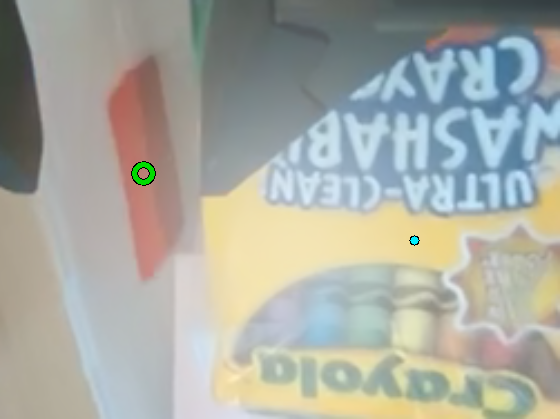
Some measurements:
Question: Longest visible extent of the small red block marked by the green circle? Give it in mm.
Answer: Roughly 45 mm

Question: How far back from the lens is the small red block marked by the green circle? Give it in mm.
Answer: Roughly 157 mm

